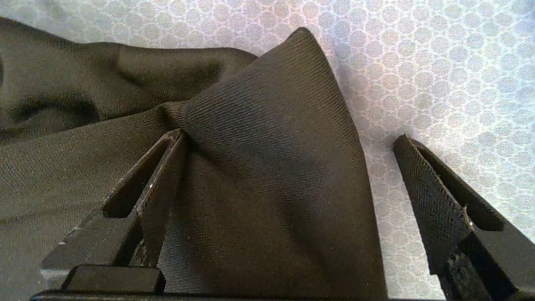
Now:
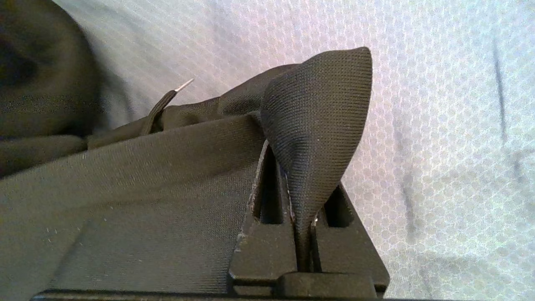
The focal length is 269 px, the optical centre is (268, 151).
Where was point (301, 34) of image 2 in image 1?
out of view
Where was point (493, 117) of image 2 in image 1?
out of view
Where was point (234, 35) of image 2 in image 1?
out of view
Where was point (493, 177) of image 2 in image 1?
out of view
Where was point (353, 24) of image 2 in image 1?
out of view
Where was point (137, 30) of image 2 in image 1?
out of view
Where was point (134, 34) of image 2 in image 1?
out of view
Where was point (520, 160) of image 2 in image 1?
out of view
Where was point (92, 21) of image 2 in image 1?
out of view
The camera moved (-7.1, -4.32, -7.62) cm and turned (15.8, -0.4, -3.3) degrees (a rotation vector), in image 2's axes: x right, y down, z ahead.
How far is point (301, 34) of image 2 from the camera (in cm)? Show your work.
Match in image 1: out of view, so can't triangulate
Depth by eye ≈ 18.8 cm
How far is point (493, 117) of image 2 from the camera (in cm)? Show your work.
Match in image 1: out of view, so can't triangulate
Depth by eye ≈ 18.4 cm
